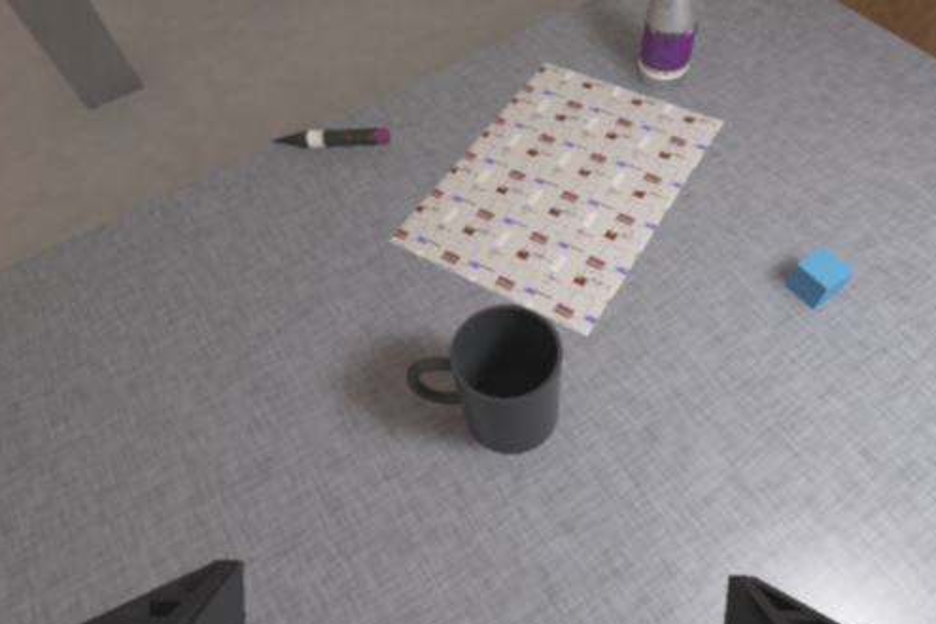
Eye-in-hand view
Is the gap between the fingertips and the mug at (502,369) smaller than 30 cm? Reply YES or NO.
NO.
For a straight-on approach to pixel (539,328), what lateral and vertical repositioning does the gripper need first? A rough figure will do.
3 cm to the right, 1 cm up.
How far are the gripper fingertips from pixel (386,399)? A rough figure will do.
39 cm.
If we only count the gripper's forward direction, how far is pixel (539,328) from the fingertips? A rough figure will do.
32 cm.
